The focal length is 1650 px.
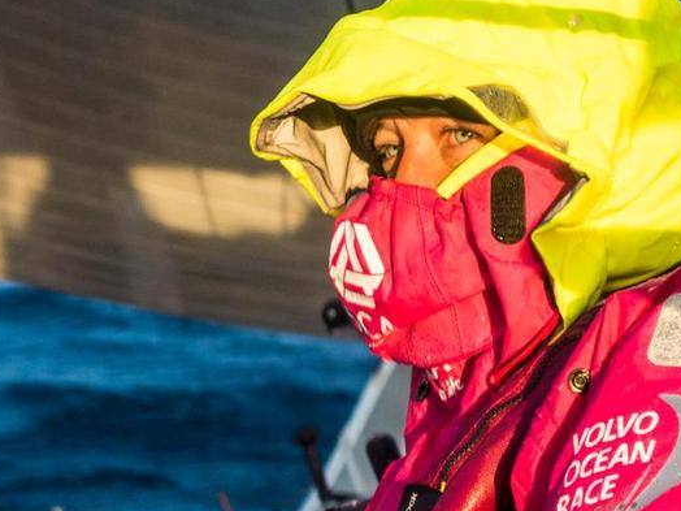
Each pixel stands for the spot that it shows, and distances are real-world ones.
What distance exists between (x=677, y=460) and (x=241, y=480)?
4.03 metres

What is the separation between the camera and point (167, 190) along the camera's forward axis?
4979 mm

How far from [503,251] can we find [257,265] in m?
3.69

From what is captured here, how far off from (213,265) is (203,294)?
98mm

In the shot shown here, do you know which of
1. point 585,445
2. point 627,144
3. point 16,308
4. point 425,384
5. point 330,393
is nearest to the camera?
point 585,445

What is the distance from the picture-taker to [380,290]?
167cm

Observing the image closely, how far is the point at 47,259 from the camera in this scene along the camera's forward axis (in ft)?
15.9

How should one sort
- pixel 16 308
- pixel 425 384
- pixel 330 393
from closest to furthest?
pixel 425 384, pixel 16 308, pixel 330 393

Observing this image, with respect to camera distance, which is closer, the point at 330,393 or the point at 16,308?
the point at 16,308

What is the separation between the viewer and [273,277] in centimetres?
536

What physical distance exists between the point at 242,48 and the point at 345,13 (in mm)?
329

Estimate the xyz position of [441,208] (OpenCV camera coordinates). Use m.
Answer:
(0.10, -0.05, 1.67)

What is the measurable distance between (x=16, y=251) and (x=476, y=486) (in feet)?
11.4

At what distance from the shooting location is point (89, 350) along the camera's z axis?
4.93m

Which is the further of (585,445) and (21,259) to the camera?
(21,259)

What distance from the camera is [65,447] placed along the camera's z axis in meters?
4.77

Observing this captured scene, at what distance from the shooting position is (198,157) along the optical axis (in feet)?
16.5

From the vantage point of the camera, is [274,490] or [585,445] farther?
[274,490]

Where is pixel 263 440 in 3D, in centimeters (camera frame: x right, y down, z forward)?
(-25, 60, 533)

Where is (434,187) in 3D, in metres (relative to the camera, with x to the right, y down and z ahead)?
(0.10, -0.07, 1.69)

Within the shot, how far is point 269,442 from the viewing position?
5.34 m

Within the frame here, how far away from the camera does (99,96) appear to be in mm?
4736

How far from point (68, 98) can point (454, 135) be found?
10.3 feet
